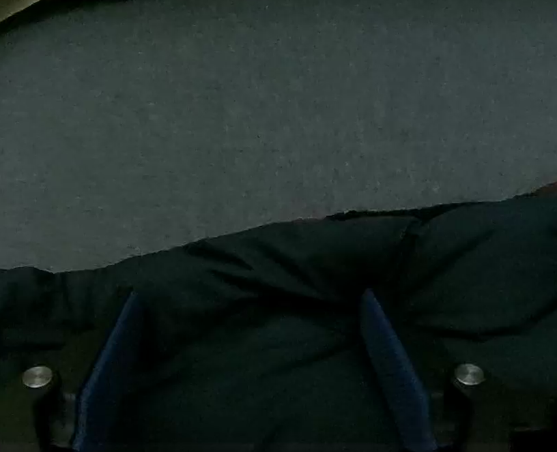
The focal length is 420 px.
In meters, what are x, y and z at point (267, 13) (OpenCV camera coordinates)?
(-0.006, -0.150, 0.270)

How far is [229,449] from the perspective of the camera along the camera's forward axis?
0.380ft

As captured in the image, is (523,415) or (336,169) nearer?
(523,415)

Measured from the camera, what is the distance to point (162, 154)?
0.210 m

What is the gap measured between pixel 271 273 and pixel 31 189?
0.525ft

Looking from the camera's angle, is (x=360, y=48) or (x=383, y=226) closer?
(x=383, y=226)

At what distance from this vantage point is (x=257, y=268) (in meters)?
0.137

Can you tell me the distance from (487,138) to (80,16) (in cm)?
34.1

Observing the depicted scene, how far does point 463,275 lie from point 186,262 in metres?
0.097

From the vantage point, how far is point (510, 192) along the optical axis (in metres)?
0.180

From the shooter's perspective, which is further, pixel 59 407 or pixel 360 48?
pixel 360 48

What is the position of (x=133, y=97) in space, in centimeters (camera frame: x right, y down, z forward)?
(-8.9, -7.9, 23.8)

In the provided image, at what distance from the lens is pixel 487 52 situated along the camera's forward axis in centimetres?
23.0

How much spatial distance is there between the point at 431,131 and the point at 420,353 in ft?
0.463

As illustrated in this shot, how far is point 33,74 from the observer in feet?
0.893

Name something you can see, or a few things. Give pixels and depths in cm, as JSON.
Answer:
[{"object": "grey-green bed sheet", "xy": [282, 100], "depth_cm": 22.0}, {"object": "dark navy padded jacket", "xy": [316, 277], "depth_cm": 13.7}]

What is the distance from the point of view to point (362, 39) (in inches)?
9.55

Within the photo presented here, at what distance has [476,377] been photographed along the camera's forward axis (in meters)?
0.079
